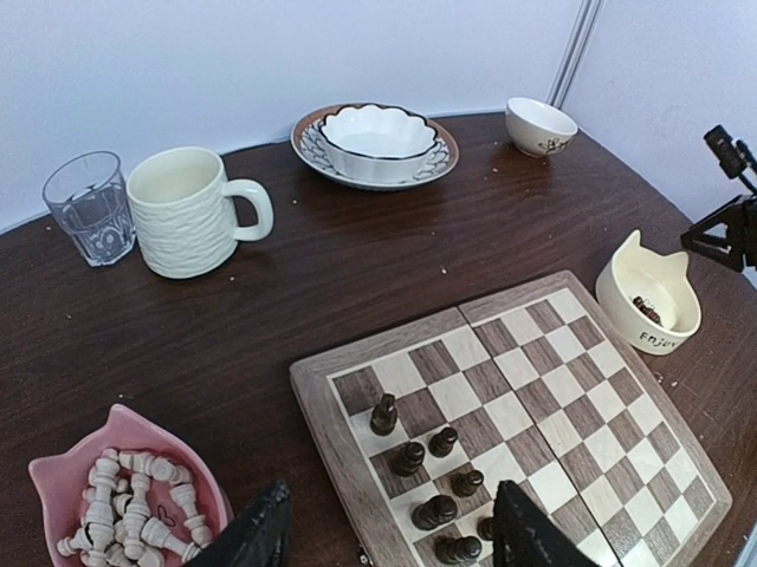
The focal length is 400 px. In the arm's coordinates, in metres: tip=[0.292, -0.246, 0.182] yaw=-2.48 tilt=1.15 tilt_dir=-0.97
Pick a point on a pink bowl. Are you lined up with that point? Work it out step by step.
Pink bowl: pixel (64, 478)
Where the gripper would land if it went straight down: (355, 550)
Offset right in the image ≈ -0.192 m
Offset up in the image ≈ 0.004 m
Image right, in the arm's axes = (cos(yaw), sin(yaw)) = (cos(-2.48), sin(-2.48)) = (-0.789, -0.614)
Image up, in the arm's axes = (-sin(yaw), cos(yaw)) = (0.614, -0.789)
Move = offset right × image right + offset up × image up = -0.192 × (-0.789, -0.614) + 0.004 × (0.614, -0.789) = (0.154, 0.115) m
New position = tip + move = (0.292, -0.246) + (0.154, 0.115) = (0.446, -0.131) m
Distance to move = √(0.154² + 0.115²) = 0.192 m
Lined up (within 0.02 m)? 0.192 ≥ 0.02, so no
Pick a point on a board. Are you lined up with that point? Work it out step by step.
Board: pixel (552, 404)
Where the gripper would land if it went straight down: (355, 550)
Offset right in the image ≈ 0.143 m
Offset up in the image ≈ 0.101 m
Image right, in the arm's axes = (cos(yaw), sin(yaw)) = (cos(-2.48), sin(-2.48)) = (-0.789, -0.614)
Image up, in the arm's axes = (-sin(yaw), cos(yaw)) = (0.614, -0.789)
Move = offset right × image right + offset up × image up = 0.143 × (-0.789, -0.614) + 0.101 × (0.614, -0.789) = (-0.051, -0.167) m
New position = tip + move = (0.292, -0.246) + (-0.051, -0.167) = (0.241, -0.413) m
Distance to move = √((-0.051)² + (-0.167)²) = 0.175 m
Lined up (within 0.02 m)? 0.175 ≥ 0.02, so no
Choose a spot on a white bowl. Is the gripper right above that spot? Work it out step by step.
White bowl: pixel (636, 272)
Where the gripper would land if it went straight down: (355, 550)
Offset right in the image ≈ 0.313 m
Offset up in the image ≈ 0.275 m
Image right, in the arm's axes = (cos(yaw), sin(yaw)) = (cos(-2.48), sin(-2.48)) = (-0.789, -0.614)
Image up, in the arm's axes = (-sin(yaw), cos(yaw)) = (0.614, -0.789)
Move = offset right × image right + offset up × image up = 0.313 × (-0.789, -0.614) + 0.275 × (0.614, -0.789) = (-0.078, -0.409) m
New position = tip + move = (0.292, -0.246) + (-0.078, -0.409) = (0.214, -0.655) m
Distance to move = √((-0.078)² + (-0.409)²) = 0.416 m
Lined up (within 0.02 m)? 0.416 ≥ 0.02, so no
